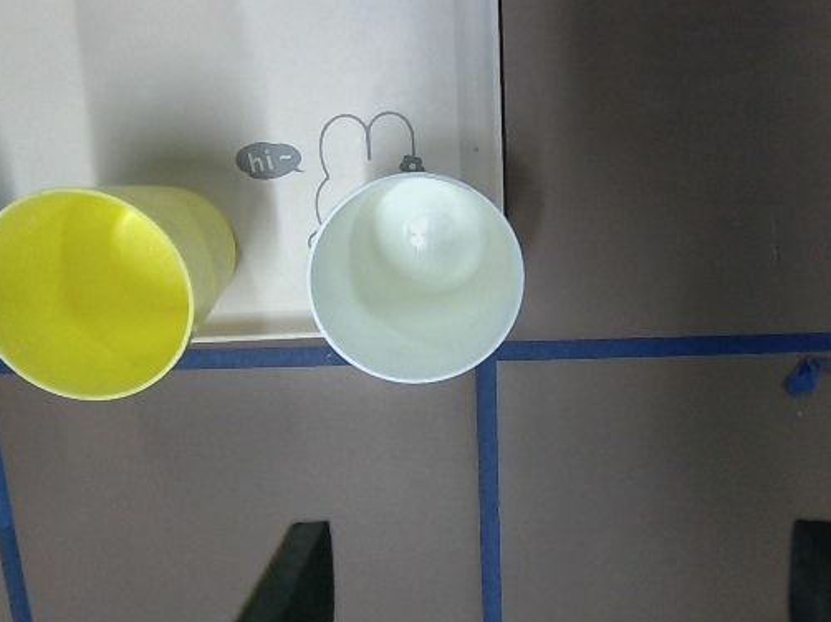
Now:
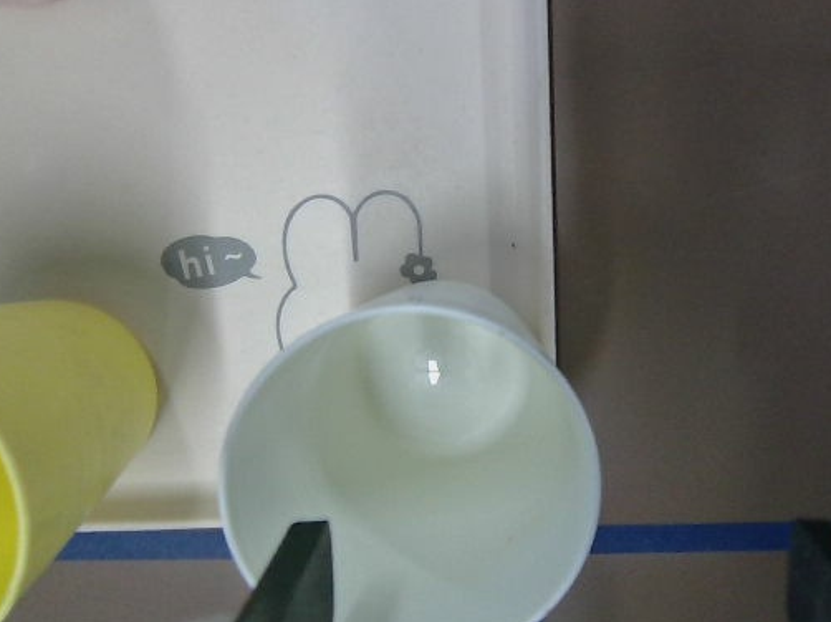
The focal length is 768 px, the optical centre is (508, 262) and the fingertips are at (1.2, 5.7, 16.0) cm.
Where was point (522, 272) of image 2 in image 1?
[482, 167]
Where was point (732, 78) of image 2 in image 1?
[624, 36]
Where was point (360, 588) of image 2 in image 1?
[382, 349]
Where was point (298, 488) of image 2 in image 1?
[343, 296]
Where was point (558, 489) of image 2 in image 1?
[504, 295]
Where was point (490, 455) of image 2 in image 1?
[462, 290]
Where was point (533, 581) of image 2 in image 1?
[482, 343]
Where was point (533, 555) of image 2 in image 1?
[487, 330]
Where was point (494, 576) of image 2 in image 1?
[462, 344]
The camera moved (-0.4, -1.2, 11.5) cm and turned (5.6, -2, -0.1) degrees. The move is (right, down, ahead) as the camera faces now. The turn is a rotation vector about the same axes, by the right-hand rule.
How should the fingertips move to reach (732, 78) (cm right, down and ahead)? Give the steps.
Same point in image 1: (624, 36)
Lens distortion: small
Corrected for the turn = (624, 36) rotated by (-5.6, 2, 0.1) degrees = (649, 115)
Disparity in x = 649 - 732 = -83 px
Pixels from centre = 649 - 508 = 141 px
Depth = (focal length × move right - pixels from centre × move ahead) / disparity = (768 × (-0.4) - 141 × 11.5) / (-83) = (-307.2 - 1621.5) / (-83) = -1928.7 / (-83) = 23.2 cm
Right of the camera = (x - centre x) × depth / focal length = (732 - 508) × 23.2 / 768 = 6.8 cm
Down from the camera = (y - centre y) × depth / focal length = (78 - 262) × 23.2 / 768 = -5.6 cm
From the fingertips = (right, down, depth) - fingertips = (6.8, -5.6, 23.2) - (1.2, 5.7, 16.0) = (5.6, -11.3, 7.2) cm
Is that point where the fingertips would close? no
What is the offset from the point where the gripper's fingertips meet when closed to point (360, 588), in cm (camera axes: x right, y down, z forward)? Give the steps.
Same point in image 1: (382, 349)
Lens distortion: small
Corrected for the turn = (382, 349) rotated by (-5.6, 2, 0.1) degrees = (407, 425)
Disparity in y = 425 - 588 = -163 px
Pixels from centre = 425 - 262 = 163 px
Depth = (focal length × move down - pixels from centre × move ahead) / disparity = (768 × (-1.2) - 163 × 11.5) / (-163) = (-921.6 - 1874.5) / (-163) = -2796.1 / (-163) = 17.2 cm
Right of the camera = (x - centre x) × depth / focal length = (360 - 508) × 17.2 / 768 = -3.3 cm
Down from the camera = (y - centre y) × depth / focal length = (588 - 262) × 17.2 / 768 = 7.3 cm
From the fingertips = (right, down, depth) - fingertips = (-3.3, 7.3, 17.2) - (1.2, 5.7, 16.0) = (-4.5, 1.6, 1.2) cm
Is that point where the fingertips would close? maybe
